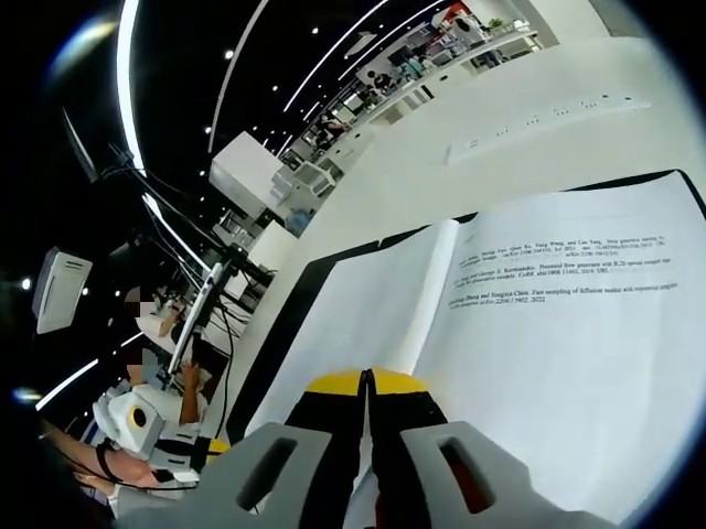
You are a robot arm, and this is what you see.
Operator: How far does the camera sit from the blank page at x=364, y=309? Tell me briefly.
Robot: 207mm from the camera.
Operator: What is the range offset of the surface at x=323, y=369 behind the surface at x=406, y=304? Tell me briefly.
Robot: 28mm, approximately.
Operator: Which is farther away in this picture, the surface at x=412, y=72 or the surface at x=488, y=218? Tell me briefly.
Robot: My answer is the surface at x=412, y=72.
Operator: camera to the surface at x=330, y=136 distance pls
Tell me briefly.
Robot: Somewhere near 4285mm.
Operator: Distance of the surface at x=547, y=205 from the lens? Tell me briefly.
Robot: Approximately 109mm.
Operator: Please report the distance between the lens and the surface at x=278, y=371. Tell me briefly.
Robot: That's 254mm.
